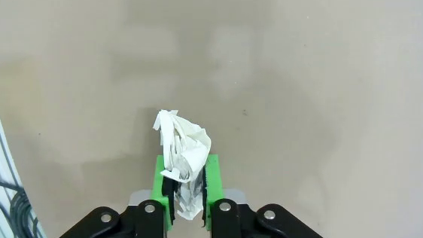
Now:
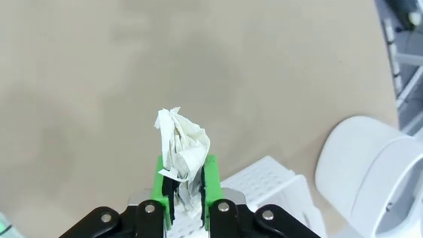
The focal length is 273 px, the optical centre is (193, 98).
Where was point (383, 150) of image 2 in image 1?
out of view
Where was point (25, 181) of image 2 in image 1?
out of view
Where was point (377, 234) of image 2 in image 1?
out of view
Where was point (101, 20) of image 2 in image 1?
[392, 190]
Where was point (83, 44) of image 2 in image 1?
[361, 213]
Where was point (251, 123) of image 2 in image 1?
out of view
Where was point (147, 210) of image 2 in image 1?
on the gripper
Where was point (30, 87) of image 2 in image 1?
out of view
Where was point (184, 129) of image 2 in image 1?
moved
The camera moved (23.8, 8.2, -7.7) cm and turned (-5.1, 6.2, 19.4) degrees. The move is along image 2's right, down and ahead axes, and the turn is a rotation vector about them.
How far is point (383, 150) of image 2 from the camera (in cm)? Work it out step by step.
In image 1: out of view, so can't triangulate
Estimated depth ≈ 25.2 cm
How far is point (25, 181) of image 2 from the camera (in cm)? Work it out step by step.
In image 1: out of view, so can't triangulate
Estimated depth ≈ 28.5 cm
